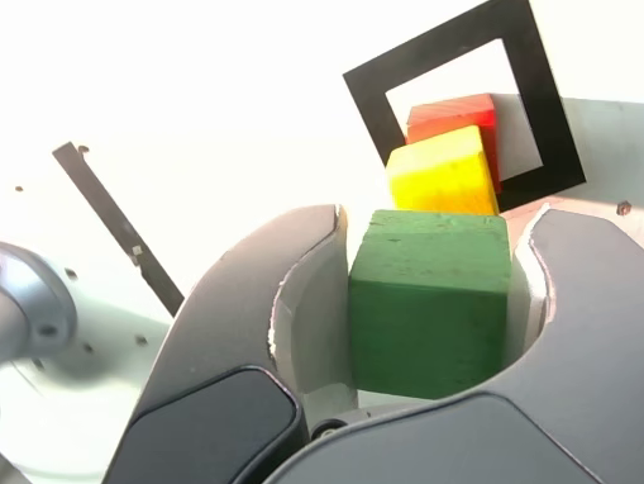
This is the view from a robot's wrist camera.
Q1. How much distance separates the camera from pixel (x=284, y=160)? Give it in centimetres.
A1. It's about 29.2 centimetres away.

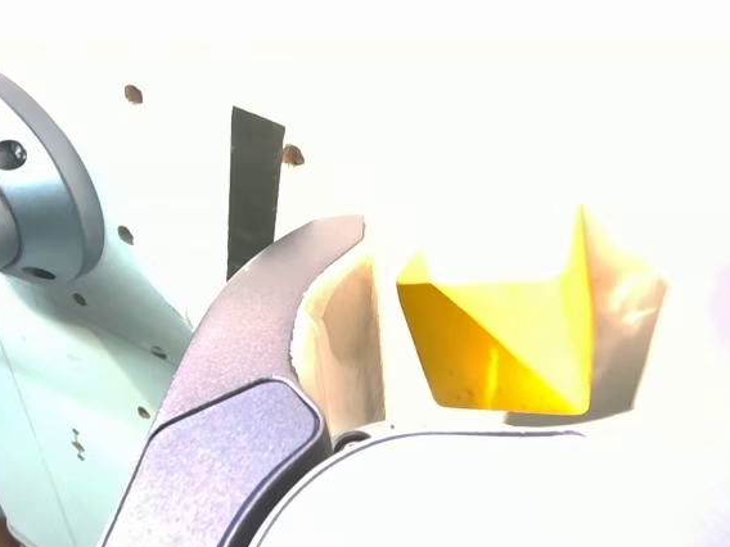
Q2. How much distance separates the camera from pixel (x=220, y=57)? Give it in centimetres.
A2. It's about 15.6 centimetres away.

